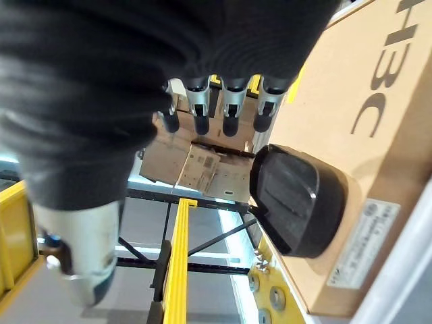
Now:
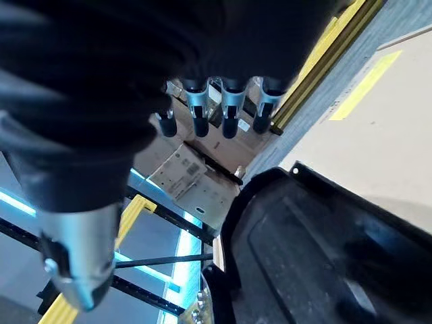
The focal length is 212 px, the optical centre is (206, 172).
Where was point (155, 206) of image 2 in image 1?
[196, 201]
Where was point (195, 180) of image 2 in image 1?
[214, 170]
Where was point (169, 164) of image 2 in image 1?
[188, 166]
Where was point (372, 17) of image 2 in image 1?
out of view
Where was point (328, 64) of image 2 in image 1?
hidden
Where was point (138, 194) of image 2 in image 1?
[180, 198]
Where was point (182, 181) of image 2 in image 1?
[204, 176]
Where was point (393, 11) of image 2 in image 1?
out of view
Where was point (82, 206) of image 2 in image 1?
on the gripper
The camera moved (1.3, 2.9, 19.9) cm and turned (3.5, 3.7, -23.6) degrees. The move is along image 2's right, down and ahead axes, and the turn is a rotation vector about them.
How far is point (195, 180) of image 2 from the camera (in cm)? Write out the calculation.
In image 1: (214, 170)
Lens distortion: small
With the camera's turn undone = (214, 170) rotated by (-3.5, -3.7, 23.6) degrees = (198, 183)
Disparity in x = 198 - 195 = 3 px, too small to triangulate
Depth ≈ 132.5 cm
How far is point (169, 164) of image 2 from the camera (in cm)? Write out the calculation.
In image 1: (188, 166)
Lens distortion: small
With the camera's turn undone = (188, 166) rotated by (-3.5, -3.7, 23.6) degrees = (176, 169)
Disparity in x = 176 - 169 = 7 px, too small to triangulate
Depth ≈ 131.9 cm
